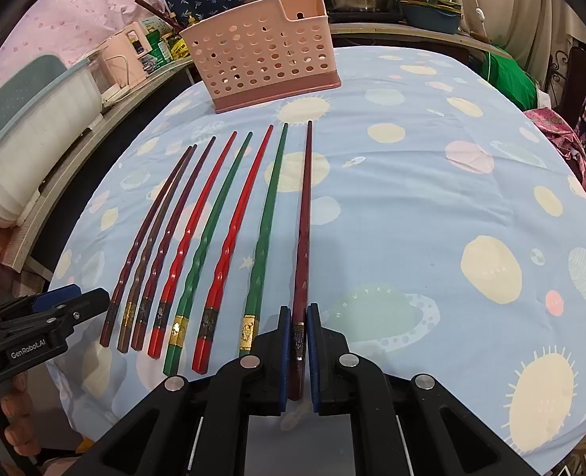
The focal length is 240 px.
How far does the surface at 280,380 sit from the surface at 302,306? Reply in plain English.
Just about 60 mm.
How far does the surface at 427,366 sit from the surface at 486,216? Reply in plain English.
Just about 110 mm.
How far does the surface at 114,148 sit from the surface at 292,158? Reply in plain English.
Just about 702 mm.
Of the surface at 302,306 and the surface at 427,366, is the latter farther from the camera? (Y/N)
N
